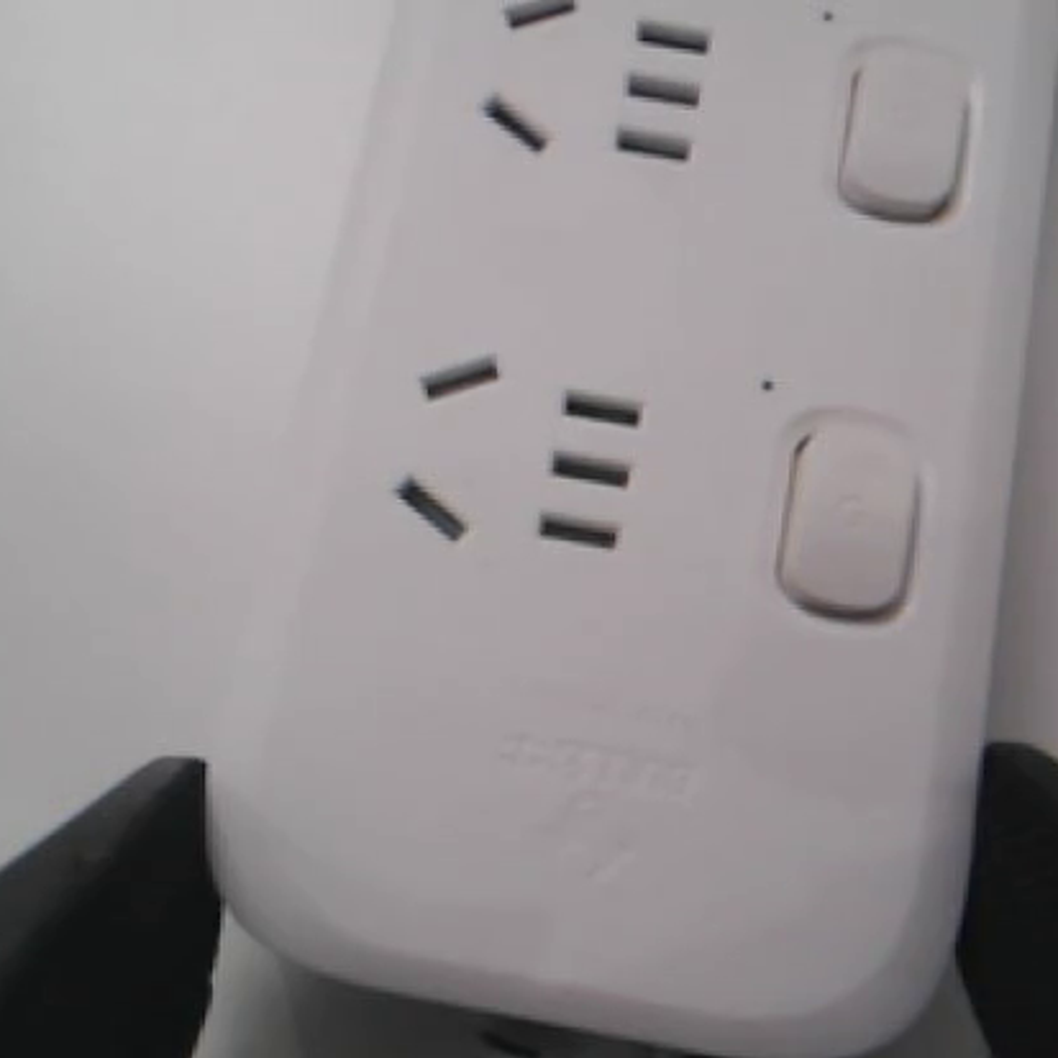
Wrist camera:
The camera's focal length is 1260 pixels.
If the photo is flipped horizontally, on which side of the switches would the power strip appear: left or right?
Answer: right
On a slide of this picture viewed from its printed side, which way from the switches is the power strip, right or left?
Answer: left
